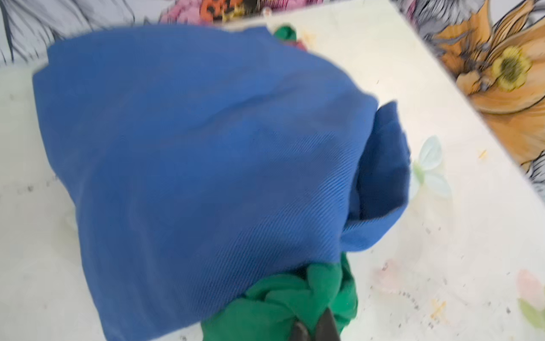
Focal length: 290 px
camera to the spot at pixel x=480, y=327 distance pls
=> 29.9 cm
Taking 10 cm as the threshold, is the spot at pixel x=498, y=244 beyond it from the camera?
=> Yes
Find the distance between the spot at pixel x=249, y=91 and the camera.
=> 25.2 cm
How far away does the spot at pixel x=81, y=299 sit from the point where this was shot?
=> 26.9 cm
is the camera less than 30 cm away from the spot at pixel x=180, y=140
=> Yes
